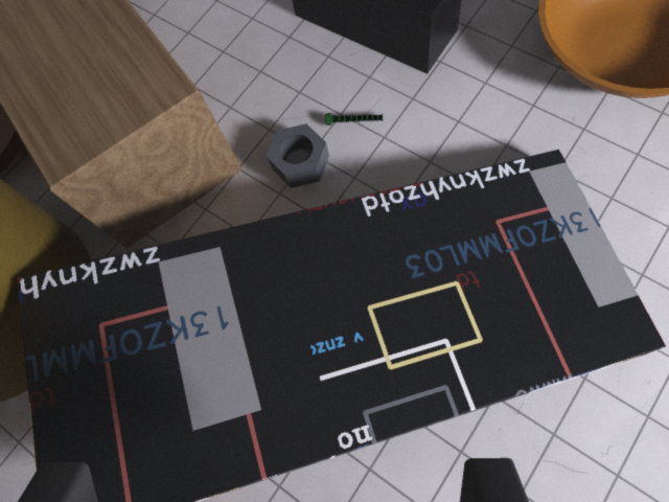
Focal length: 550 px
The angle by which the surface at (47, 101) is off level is 0 deg.
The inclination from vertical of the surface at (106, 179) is 0 deg.
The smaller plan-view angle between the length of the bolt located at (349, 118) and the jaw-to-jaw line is 2 deg.
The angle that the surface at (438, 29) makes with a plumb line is 0 deg.
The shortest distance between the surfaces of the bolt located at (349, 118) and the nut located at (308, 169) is 0.4 in.
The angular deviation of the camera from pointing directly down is 21 deg.
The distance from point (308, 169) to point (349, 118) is 1.5 in.
